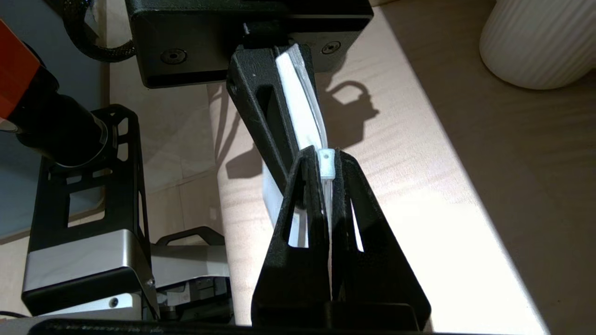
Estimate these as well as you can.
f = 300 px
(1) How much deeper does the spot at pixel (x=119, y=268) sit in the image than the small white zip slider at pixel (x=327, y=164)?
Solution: 27.8cm
